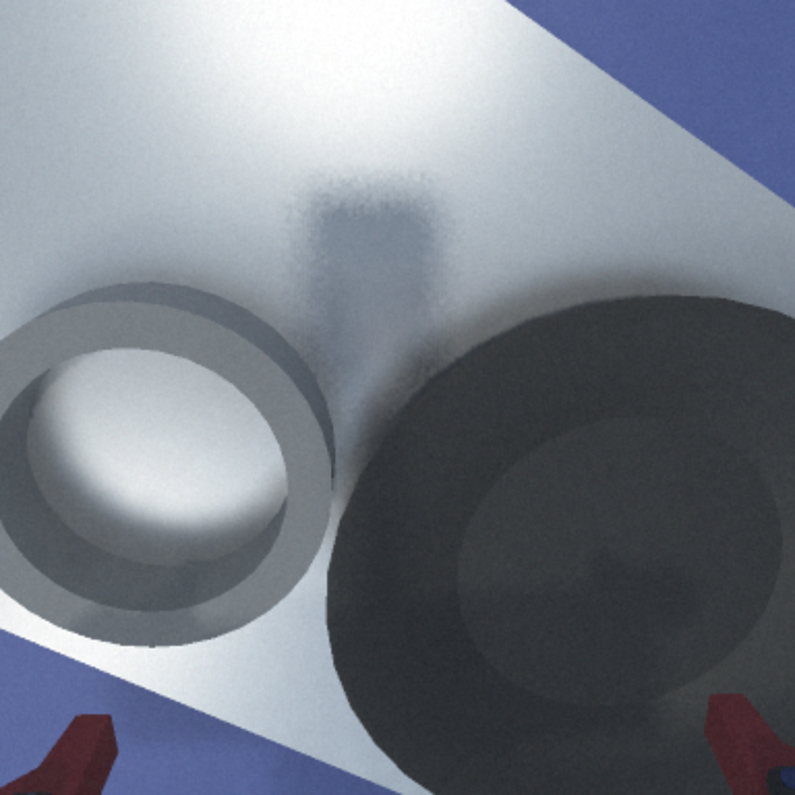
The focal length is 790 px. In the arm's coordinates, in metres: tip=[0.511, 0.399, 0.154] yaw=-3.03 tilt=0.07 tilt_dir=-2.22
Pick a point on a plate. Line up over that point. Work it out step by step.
Plate: at (630, 551)
Going straight down, the gripper lands at: (395, 510)
Gap right in the image: about 0.074 m
Gap up in the image: about -0.024 m
Image right, in the arm's axes = (cos(yaw), sin(yaw)) = (cos(-3.03), sin(-3.03)) = (-0.994, -0.111)
Image up, in the arm's axes = (-sin(yaw), cos(yaw)) = (0.111, -0.994)
Move = gap right * image right + gap up * image up = 0.074 * (-0.994, -0.111) + (-0.024) * (0.111, -0.994) = (-0.076, 0.016) m
Goal = tip + move = (0.511, 0.399) + (-0.076, 0.016) = (0.435, 0.415) m
Length of the move = sqrt((-0.076)^2 + 0.016^2) = 0.078 m
Lined up already (within 0.02 m)? 0.078 >= 0.02, so no
